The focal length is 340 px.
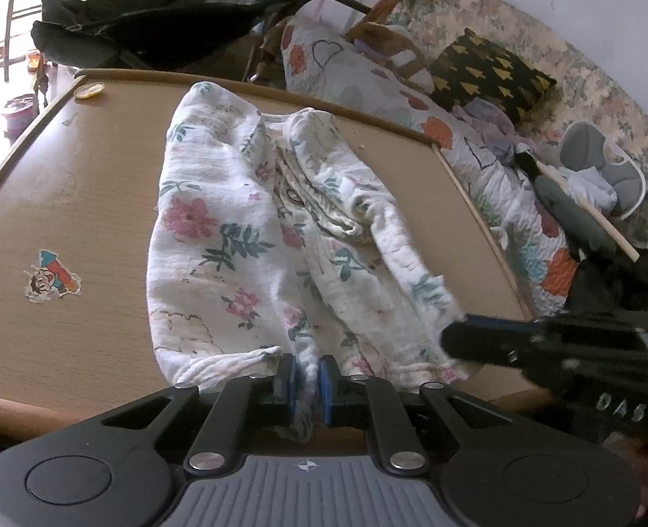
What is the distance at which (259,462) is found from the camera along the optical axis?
0.056m

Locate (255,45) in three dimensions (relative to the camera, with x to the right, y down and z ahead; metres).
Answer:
(-0.257, -0.862, 1.126)

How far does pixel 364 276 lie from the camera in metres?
0.210

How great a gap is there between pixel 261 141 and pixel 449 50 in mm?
1116

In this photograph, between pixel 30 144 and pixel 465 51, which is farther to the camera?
pixel 465 51

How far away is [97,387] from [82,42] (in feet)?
2.191

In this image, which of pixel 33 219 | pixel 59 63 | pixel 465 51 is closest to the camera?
pixel 33 219

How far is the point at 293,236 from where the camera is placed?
0.210m

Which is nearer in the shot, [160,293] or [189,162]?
[160,293]

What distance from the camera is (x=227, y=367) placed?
5.00 inches

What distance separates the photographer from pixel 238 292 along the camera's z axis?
0.537 ft

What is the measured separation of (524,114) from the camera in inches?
36.09

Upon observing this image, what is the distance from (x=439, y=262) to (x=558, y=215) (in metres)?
0.622

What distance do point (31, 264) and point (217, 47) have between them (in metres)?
0.740

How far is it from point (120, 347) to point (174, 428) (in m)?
0.099

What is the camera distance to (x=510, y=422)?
66 millimetres

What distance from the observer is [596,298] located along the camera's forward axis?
1.779 feet

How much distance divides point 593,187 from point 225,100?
1.007m

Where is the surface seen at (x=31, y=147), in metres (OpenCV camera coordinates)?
(-0.243, -0.103, 0.194)

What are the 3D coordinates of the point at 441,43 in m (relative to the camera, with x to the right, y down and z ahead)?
(0.468, -0.866, 1.078)

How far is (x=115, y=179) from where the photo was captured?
0.207 metres

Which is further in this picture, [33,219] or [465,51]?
[465,51]

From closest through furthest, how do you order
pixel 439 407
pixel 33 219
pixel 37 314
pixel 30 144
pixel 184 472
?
pixel 184 472 → pixel 439 407 → pixel 37 314 → pixel 33 219 → pixel 30 144
